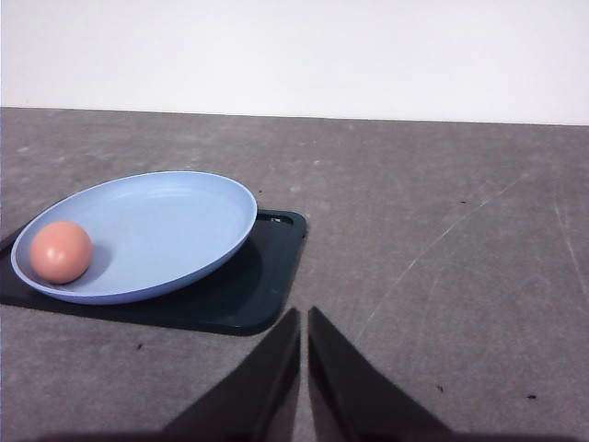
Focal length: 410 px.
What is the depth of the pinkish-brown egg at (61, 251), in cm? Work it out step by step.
True size ≈ 5.2 cm
Opposite edges: (61, 220), (61, 284)
Size in the image = 284 − 220 = 64 px
Depth = focal length × true size ÷ size in the image = 410 × 5.2 ÷ 64 = 33.3 cm
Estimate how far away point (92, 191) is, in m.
0.41
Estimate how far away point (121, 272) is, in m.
0.34
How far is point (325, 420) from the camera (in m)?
0.09
